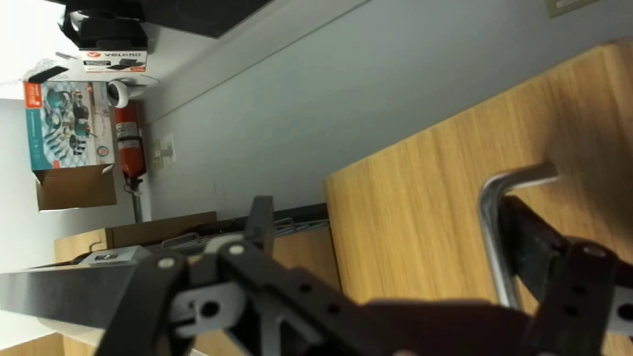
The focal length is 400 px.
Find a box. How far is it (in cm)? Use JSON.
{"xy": [69, 118], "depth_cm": 133.1}
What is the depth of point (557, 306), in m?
0.086
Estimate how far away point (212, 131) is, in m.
1.348
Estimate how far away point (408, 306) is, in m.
0.096
